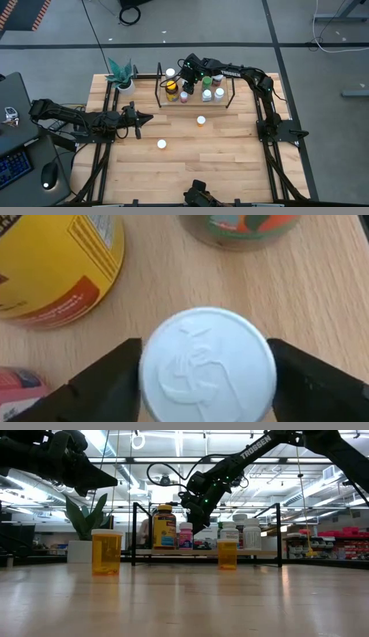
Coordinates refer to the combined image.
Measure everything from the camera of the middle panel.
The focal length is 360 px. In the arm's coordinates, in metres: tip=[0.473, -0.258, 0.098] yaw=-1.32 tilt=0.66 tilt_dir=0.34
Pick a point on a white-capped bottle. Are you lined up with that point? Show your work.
White-capped bottle: pixel (207, 373)
Going straight down, the gripper lands at: (209, 351)
Error right in the image ~ -0.001 m
Error up in the image ~ -0.008 m
Image right, in the arm's axes = (cos(yaw), sin(yaw)) = (cos(-1.32), sin(-1.32)) = (0.248, -0.969)
Image up, in the arm's axes = (-sin(yaw), cos(yaw)) = (0.969, 0.248)
Move = error right * image right + error up * image up = -0.001 * (0.248, -0.969) + (-0.008) * (0.969, 0.248) = (-0.008, -0.001) m
Goal = tip + move = (0.473, -0.258) + (-0.008, -0.001) = (0.465, -0.259) m
Distance to move = sqrt((-0.008)**2 + (-0.001)**2) = 0.008 m
Lined up (within 0.02 m)? 0.008 < 0.02, so yes
